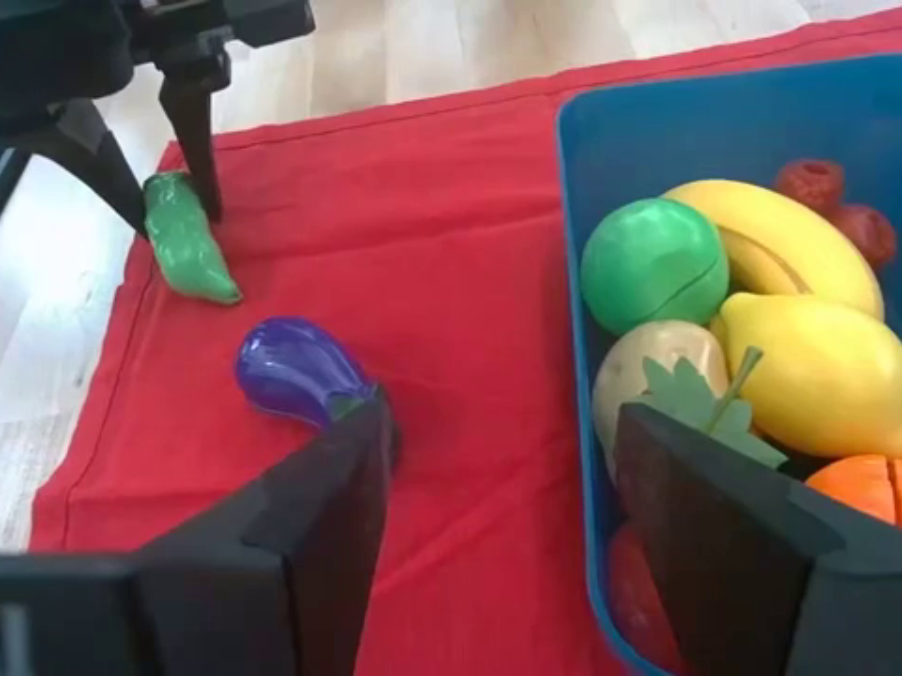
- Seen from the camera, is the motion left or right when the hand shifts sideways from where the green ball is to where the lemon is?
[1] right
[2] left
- 1
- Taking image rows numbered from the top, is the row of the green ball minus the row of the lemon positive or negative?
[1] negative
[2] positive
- 1
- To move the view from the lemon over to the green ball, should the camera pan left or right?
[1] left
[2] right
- 1
